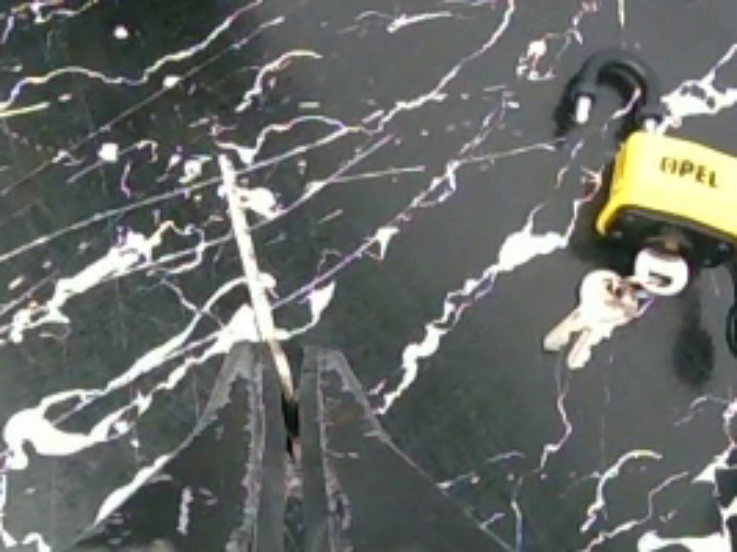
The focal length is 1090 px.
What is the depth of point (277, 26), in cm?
41.5
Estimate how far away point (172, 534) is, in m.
0.09
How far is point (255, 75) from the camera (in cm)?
40.6
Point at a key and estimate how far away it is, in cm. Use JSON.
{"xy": [611, 299], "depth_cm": 39.5}
